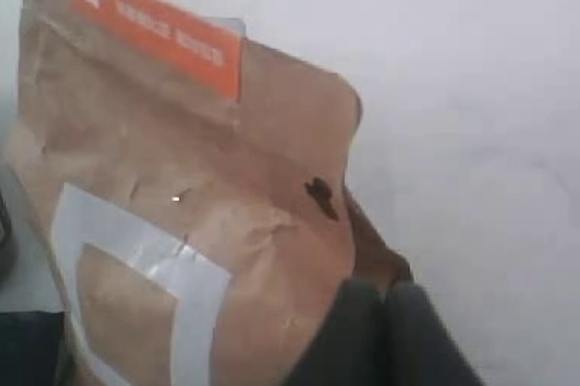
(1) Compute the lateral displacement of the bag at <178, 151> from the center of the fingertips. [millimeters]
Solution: I need to move sideways to line up with the bag at <178, 151>, and the move is 53 mm to the left.
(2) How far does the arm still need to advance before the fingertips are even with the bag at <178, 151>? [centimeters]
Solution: The forward offset of the bag at <178, 151> from the gripper's fingertips along the gripper's pointing direction is 8 cm.
